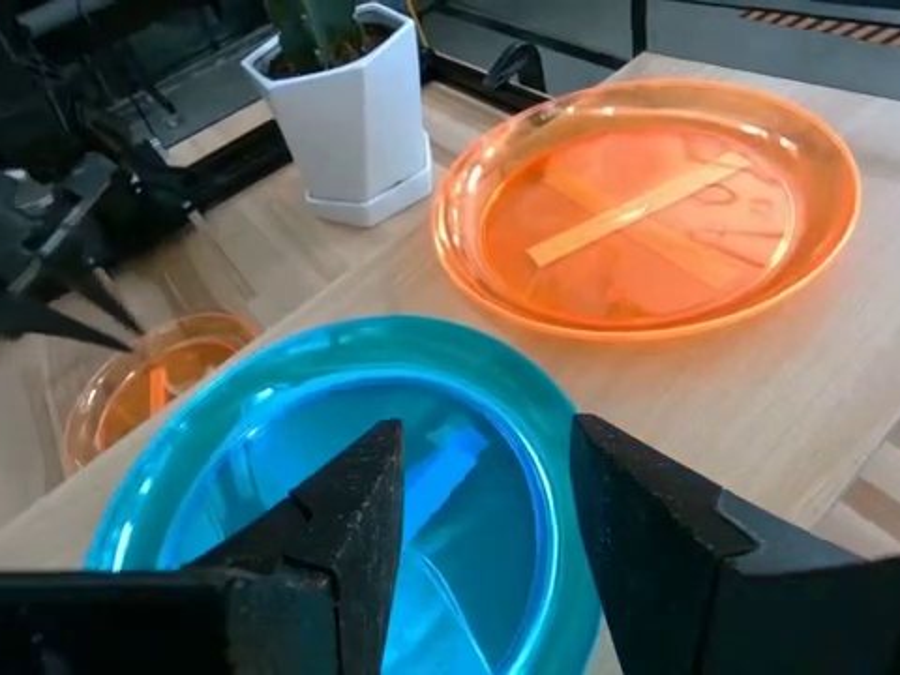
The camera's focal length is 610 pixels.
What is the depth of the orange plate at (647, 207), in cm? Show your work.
Actual size ≈ 15.5 cm
Edge pixels: (434, 209), (857, 209)
Apparent size = 857 − 434 = 423 px
Distance = focal length × actual size / apparent size = 610 × 15.5 / 423 = 22.4 cm
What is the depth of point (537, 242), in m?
0.249
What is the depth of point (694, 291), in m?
0.210
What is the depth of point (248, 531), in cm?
6.5
